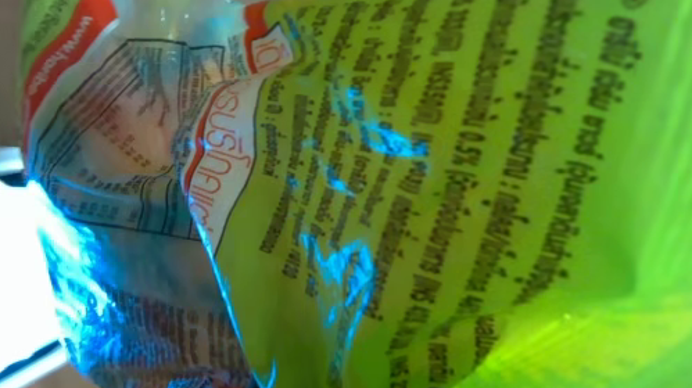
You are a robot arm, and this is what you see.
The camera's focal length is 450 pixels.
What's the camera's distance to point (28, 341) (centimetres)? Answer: 15.4 cm.
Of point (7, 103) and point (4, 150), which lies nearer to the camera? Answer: Point (4, 150) is nearer the lens.
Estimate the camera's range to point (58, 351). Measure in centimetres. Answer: Roughly 16.4 cm from the viewpoint.
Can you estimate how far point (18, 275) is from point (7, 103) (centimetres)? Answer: Around 13.1 cm, point to point.
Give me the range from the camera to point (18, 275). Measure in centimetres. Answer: Point (18, 275) sits about 14.9 cm away.
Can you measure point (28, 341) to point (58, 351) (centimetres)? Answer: 1.3 cm
